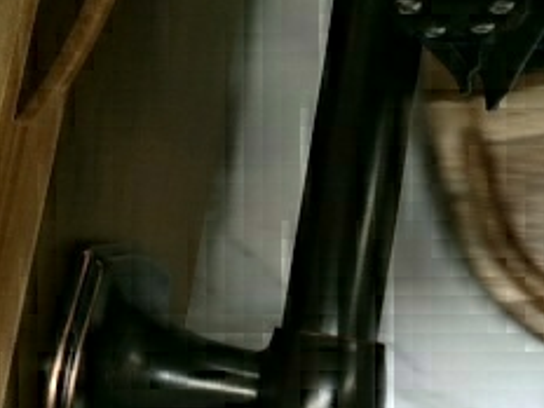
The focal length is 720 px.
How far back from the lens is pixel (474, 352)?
About 221 millimetres.
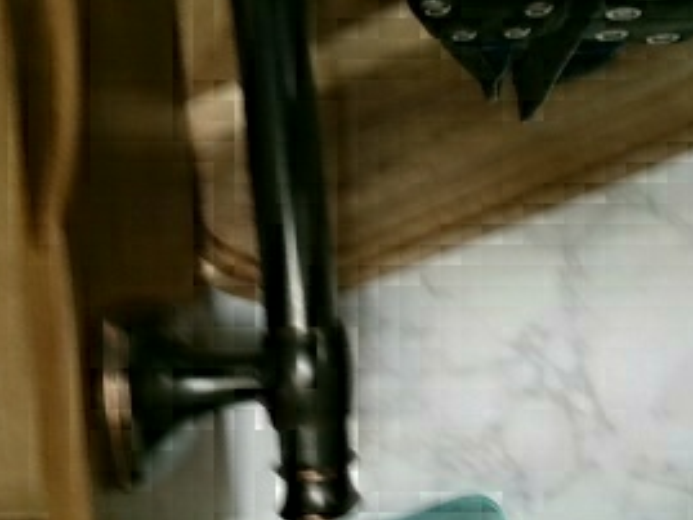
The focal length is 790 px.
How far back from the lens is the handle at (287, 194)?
About 227 millimetres.
